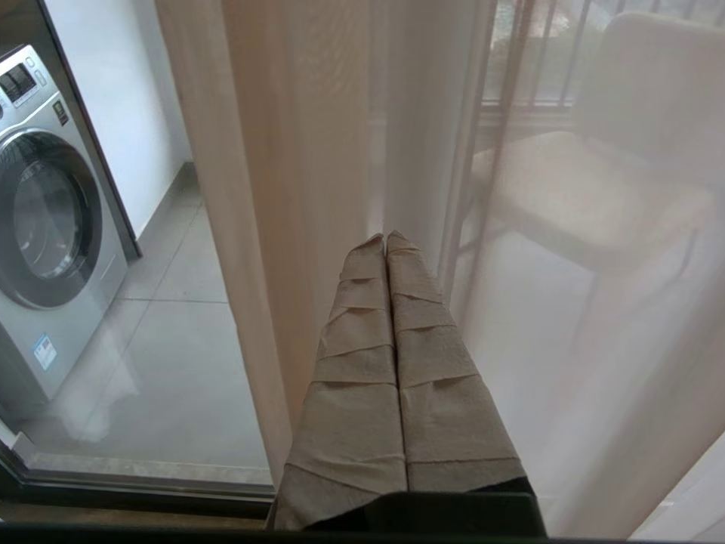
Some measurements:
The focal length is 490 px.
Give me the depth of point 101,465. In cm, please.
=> 120.1
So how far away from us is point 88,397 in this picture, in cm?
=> 135.1
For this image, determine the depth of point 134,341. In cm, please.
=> 147.2
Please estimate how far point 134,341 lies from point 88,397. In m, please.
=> 0.198
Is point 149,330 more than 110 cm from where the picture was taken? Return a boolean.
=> True
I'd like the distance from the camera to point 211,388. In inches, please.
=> 53.6
